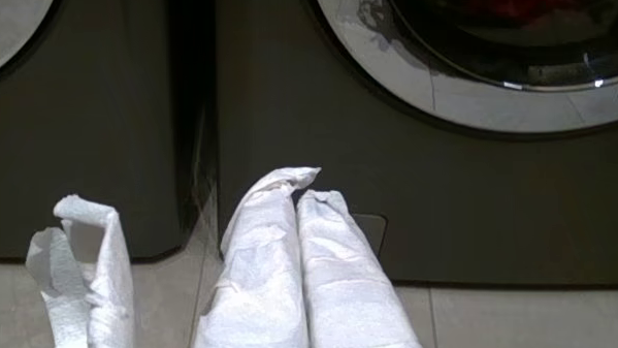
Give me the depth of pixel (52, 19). Close to 0.713m.
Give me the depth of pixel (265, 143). Close to 0.823m.
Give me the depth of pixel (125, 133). Close to 0.831m.
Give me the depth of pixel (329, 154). Close to 0.833m.
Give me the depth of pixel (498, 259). Close to 0.968m.
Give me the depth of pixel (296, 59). Close to 0.745m.
